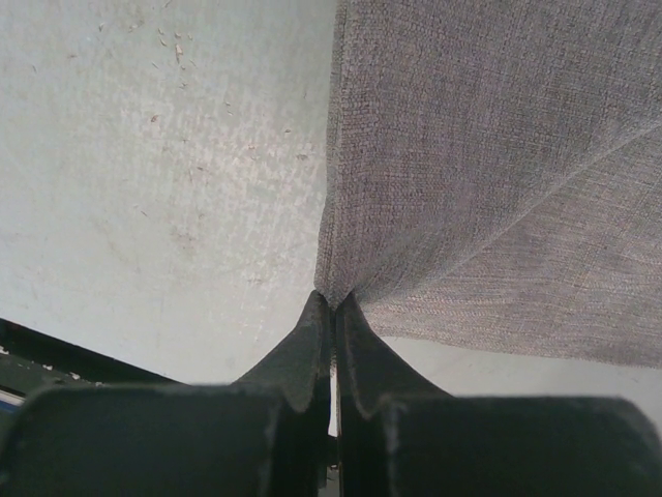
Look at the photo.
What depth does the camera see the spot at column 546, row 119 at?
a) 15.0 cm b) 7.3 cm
a) 15.0 cm
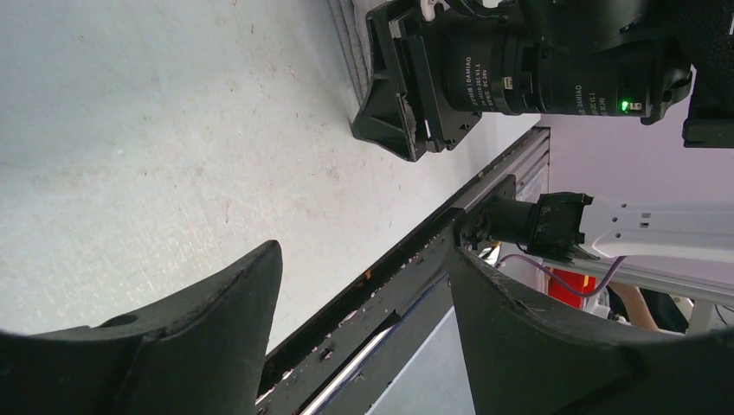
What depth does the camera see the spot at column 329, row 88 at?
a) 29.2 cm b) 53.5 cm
a) 29.2 cm
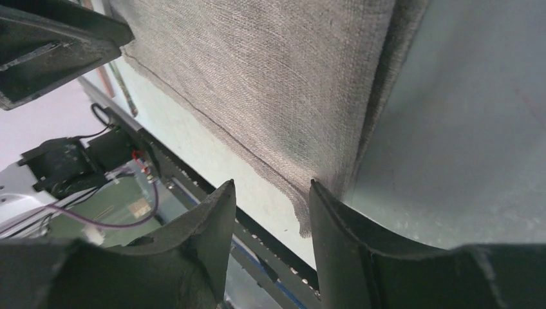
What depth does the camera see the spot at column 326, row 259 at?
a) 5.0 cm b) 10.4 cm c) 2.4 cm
b) 10.4 cm
